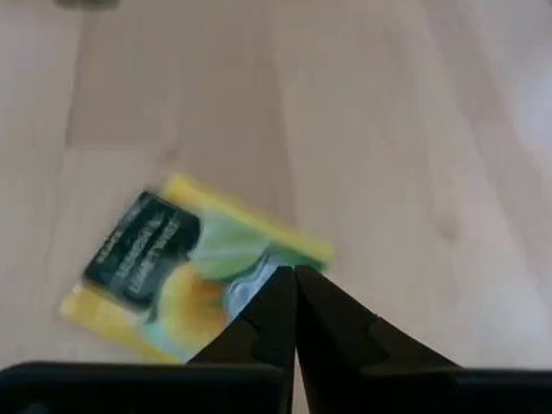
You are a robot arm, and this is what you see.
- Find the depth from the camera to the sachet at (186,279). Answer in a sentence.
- It's about 0.140 m away.
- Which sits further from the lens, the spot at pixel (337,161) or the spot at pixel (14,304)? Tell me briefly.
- The spot at pixel (337,161), by depth.
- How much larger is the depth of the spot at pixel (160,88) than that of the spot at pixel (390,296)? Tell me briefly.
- Around 0.024 m, I think.
